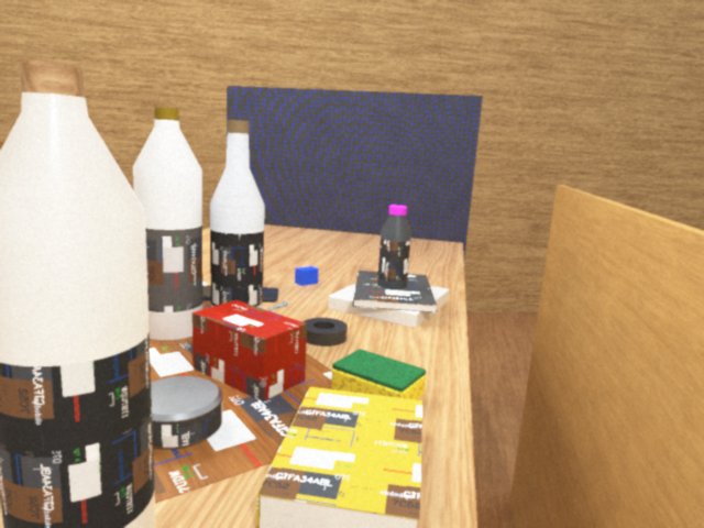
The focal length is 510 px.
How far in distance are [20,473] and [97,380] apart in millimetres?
68

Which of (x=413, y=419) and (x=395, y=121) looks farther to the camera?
(x=395, y=121)

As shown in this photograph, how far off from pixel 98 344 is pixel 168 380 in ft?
0.829

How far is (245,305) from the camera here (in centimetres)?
64.3

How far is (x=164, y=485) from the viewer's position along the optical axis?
41.4 centimetres

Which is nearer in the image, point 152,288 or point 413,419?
point 413,419

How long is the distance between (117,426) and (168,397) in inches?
7.52

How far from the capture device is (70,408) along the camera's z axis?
0.916ft

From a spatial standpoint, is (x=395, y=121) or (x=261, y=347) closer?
(x=261, y=347)

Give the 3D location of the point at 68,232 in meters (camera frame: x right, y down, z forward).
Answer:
(-0.144, -0.016, 0.259)

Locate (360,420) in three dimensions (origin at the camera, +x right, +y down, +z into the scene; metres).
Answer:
(0.008, 0.145, 0.471)

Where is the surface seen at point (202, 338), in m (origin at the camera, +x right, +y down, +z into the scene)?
(-0.176, 0.088, 0.601)

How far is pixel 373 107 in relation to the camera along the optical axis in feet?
5.100

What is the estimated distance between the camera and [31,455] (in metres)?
0.281

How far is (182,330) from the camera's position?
71.1 cm

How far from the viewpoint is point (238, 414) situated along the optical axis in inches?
20.79

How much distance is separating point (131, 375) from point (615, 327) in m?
0.827

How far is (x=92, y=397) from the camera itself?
284mm

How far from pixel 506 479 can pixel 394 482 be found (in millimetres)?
1691

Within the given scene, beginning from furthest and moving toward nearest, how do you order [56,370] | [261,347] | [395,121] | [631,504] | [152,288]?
[395,121], [631,504], [152,288], [261,347], [56,370]

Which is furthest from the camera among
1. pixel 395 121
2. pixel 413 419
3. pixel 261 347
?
pixel 395 121

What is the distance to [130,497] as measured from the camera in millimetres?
316

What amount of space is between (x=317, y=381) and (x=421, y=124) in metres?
1.111
